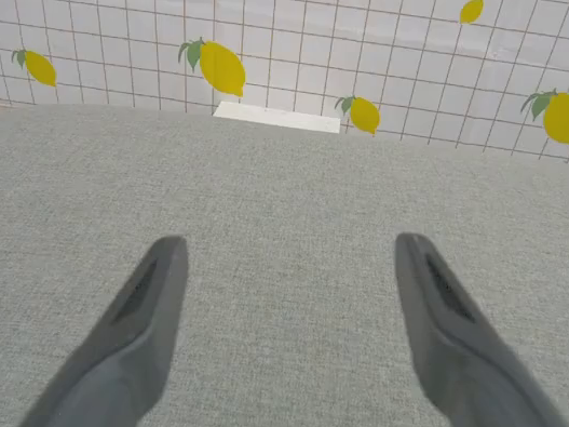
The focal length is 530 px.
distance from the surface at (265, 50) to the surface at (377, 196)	61.2 centimeters.
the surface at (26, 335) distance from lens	22.8 centimeters.
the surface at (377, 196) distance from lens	34.2 centimeters.
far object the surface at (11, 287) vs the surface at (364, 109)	The surface at (364, 109).
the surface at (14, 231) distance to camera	28.7 centimeters.
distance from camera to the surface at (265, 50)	88.5 centimeters.
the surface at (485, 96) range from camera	88.9 centimeters.
